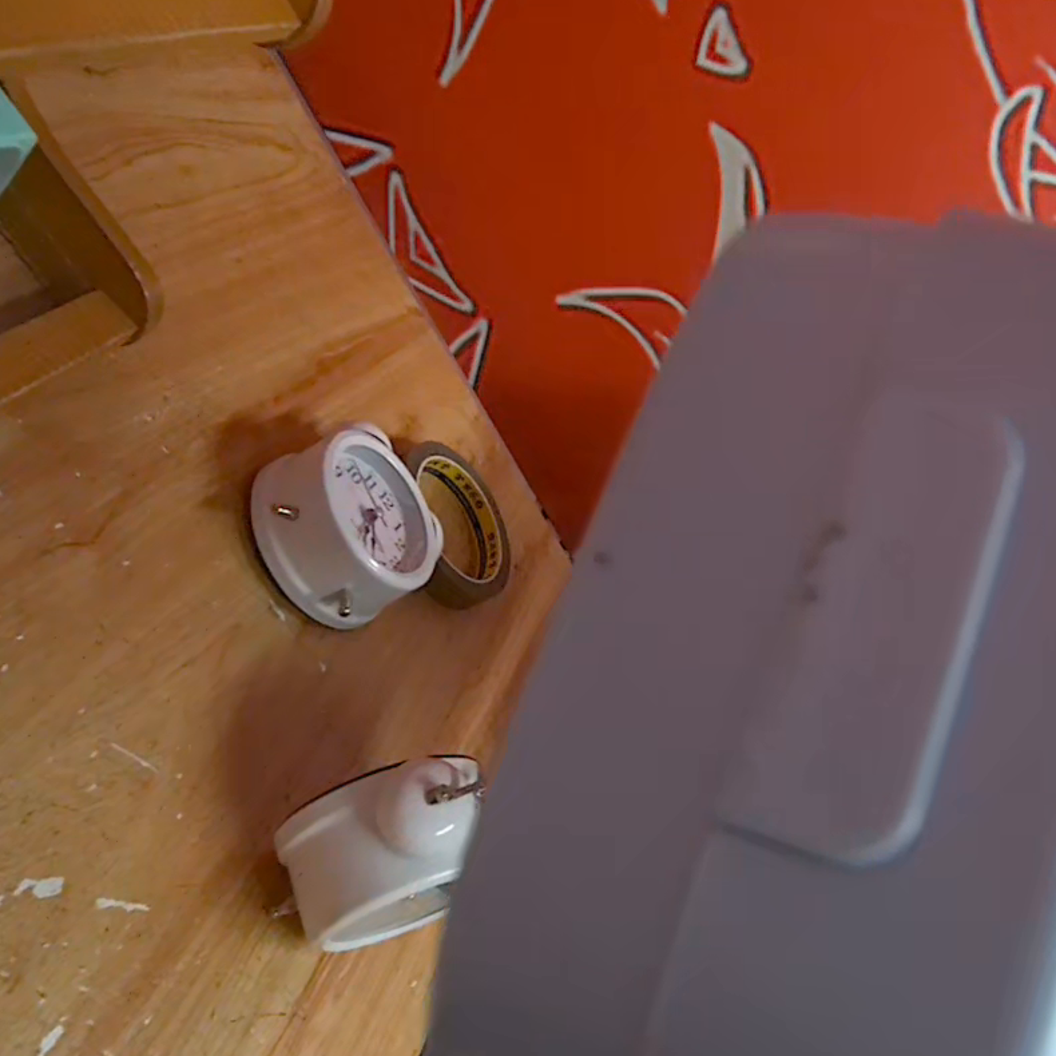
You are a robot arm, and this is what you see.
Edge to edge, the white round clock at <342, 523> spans 8.9 cm.
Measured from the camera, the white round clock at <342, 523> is 41.9 cm away.
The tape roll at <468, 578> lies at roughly 58.1 cm from the camera.
